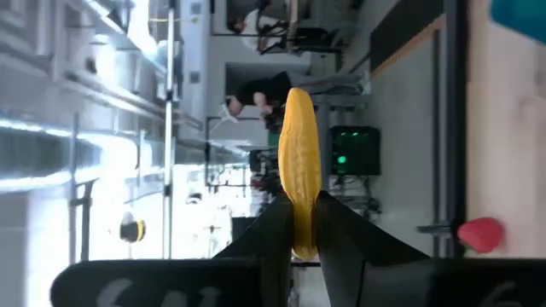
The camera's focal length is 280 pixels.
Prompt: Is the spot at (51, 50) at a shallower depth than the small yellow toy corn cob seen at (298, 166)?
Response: no

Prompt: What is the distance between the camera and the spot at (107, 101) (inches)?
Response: about 126.7 inches

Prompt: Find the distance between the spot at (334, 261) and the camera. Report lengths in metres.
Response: about 0.079 metres

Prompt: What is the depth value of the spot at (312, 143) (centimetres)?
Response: about 10.5 centimetres

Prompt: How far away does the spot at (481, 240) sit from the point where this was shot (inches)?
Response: about 12.5 inches

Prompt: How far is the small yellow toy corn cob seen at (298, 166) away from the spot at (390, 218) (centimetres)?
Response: about 267.6 centimetres

